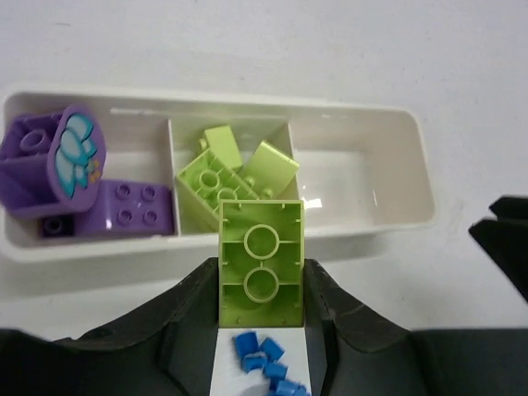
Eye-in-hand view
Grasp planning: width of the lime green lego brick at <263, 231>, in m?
0.031 m.
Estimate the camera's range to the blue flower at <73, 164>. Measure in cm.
18.7 cm.
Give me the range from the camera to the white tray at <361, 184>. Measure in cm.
32.9 cm.
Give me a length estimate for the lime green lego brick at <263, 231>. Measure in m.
0.046 m.
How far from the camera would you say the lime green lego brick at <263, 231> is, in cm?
13.4 cm.
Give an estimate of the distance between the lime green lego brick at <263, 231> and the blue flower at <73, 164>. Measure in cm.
11.9 cm.
